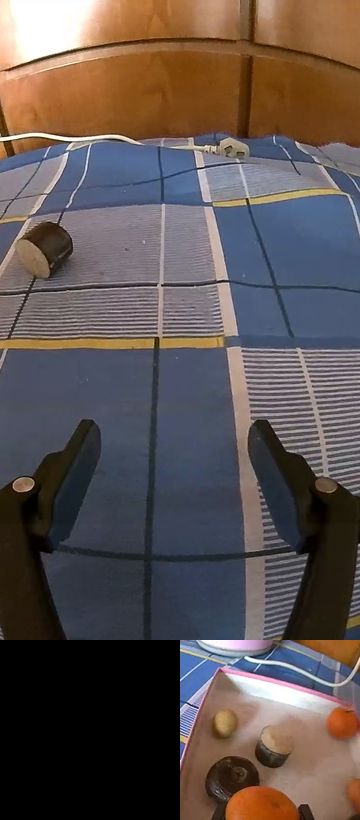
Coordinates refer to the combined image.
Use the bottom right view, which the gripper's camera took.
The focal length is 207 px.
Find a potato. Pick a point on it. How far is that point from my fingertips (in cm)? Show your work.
Where the fingertips would meet: at (261, 808), depth ~ 13.1 cm
Potato: at (225, 723), depth ~ 18.8 cm
Ahead = object depth - fingertip depth = 18.8 - 13.1 = 5.7 cm
Right of the fingertips ~ -3.3 cm
Down from the fingertips ~ -6.4 cm
Total distance = sqrt(ahead**2 + right**2 + down**2) = sqrt(5.7**2 + (-3.3)**2 + (-6.4)**2) = 9.2 cm
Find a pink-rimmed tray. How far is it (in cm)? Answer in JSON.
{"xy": [291, 687], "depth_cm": 24.4}
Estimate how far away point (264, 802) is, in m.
0.095
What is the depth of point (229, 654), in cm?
30.2
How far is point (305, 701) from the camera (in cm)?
25.6
